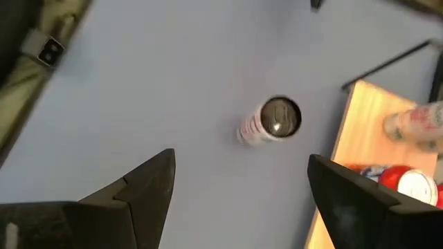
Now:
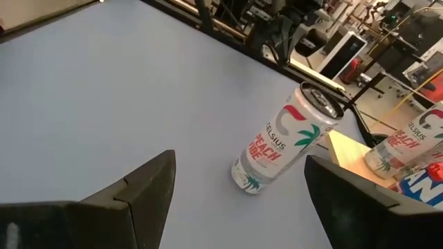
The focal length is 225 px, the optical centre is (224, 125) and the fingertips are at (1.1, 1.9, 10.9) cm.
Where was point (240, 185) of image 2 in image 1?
[245, 139]
